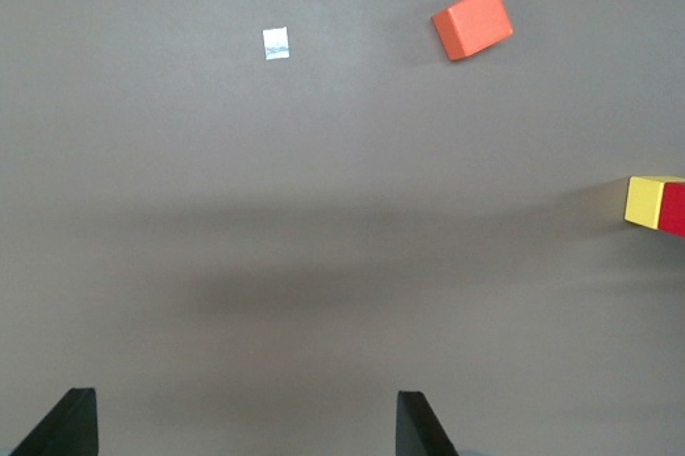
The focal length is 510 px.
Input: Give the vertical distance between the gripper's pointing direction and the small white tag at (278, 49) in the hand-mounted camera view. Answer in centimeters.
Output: up 19.4 cm
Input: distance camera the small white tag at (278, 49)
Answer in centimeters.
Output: about 52.1 cm
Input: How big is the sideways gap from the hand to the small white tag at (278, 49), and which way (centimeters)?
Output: right 0.7 cm
